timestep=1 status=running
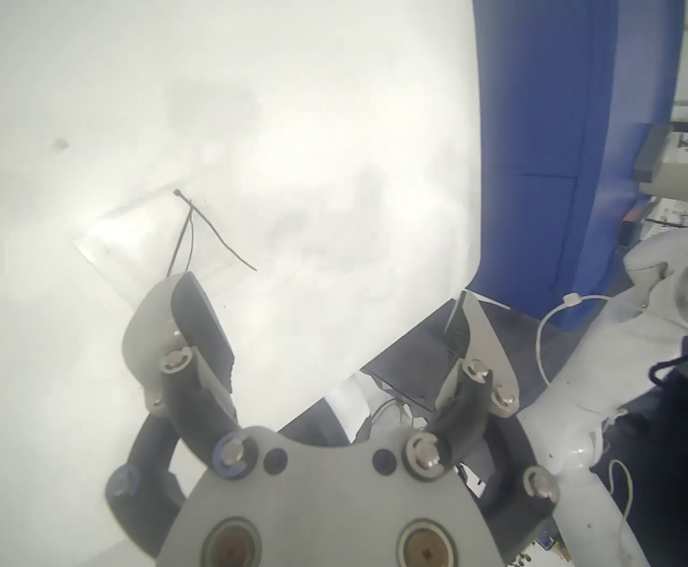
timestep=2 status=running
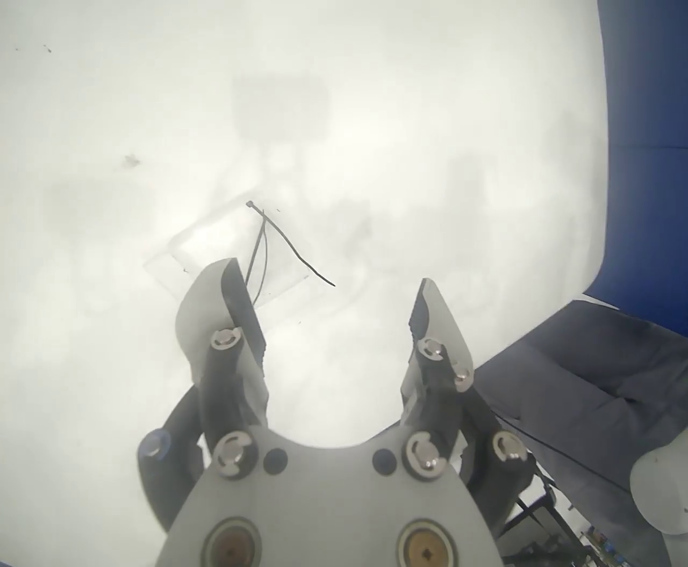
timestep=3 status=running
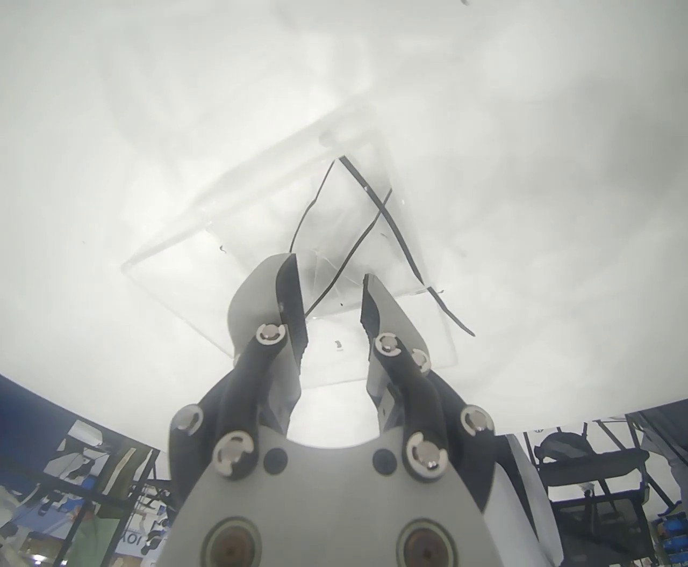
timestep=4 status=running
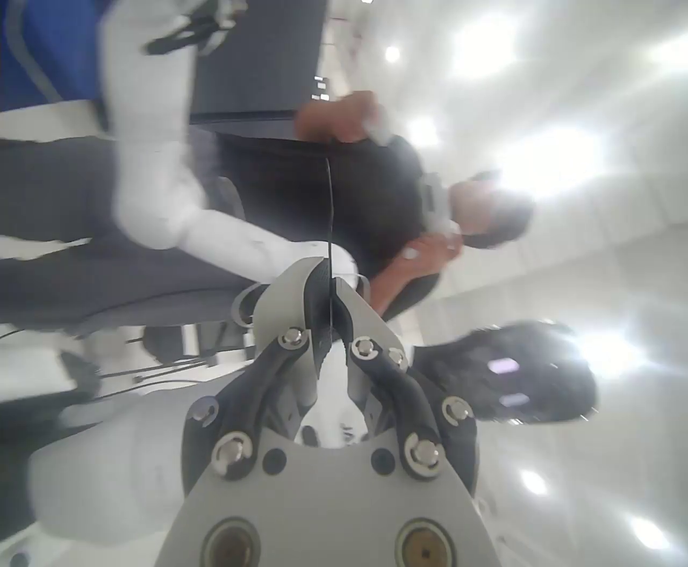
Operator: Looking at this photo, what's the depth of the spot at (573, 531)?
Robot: 102.4 inches
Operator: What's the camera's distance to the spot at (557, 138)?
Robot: 106.3 inches
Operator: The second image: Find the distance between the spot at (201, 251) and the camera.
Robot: 8.3 inches
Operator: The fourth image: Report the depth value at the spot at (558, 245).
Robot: 119.1 inches
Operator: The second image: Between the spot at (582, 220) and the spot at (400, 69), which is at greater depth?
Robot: the spot at (582, 220)
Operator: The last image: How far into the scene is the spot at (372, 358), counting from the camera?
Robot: 3.4 inches
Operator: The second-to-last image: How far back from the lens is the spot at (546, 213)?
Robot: 3.9 inches
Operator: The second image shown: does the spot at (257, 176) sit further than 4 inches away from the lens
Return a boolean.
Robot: true
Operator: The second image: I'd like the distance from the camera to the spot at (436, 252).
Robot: 10.9 inches
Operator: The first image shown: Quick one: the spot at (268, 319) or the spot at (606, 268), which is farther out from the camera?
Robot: the spot at (606, 268)
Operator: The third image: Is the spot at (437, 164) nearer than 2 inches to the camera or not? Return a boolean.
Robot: false
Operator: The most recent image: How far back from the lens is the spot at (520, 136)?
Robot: 116.8 inches
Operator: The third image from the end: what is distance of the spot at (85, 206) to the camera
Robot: 7.0 inches
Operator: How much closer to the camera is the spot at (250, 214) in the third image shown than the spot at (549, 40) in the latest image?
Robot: 98.0 inches
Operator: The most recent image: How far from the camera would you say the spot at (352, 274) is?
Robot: 19.3 inches
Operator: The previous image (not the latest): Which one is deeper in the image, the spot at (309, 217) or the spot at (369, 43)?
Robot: the spot at (309, 217)
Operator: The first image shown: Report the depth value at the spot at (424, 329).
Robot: 30.9 inches
